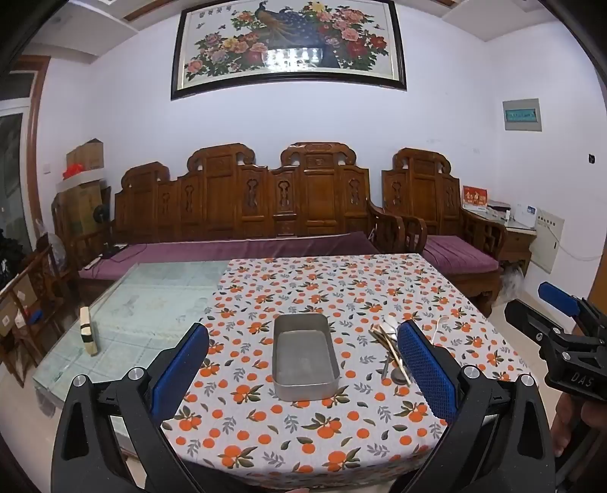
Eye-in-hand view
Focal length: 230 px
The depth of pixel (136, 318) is 22.7 inches.
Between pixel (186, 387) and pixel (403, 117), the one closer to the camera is pixel (186, 387).
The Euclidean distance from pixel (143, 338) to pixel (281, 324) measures 15.5 inches.
